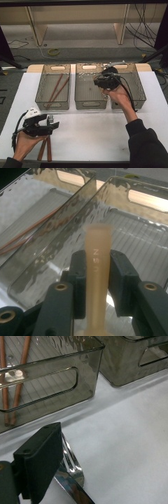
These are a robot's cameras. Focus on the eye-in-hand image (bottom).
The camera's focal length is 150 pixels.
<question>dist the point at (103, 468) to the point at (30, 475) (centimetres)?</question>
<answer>Approximately 10.5 cm.</answer>
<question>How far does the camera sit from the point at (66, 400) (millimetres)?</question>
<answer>That's 191 mm.</answer>
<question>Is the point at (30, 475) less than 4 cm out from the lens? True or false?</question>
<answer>False</answer>
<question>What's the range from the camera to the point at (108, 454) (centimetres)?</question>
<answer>16.9 cm, roughly.</answer>
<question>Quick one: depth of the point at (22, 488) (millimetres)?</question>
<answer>Estimated at 69 mm.</answer>
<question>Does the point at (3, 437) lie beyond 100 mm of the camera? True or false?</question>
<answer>True</answer>
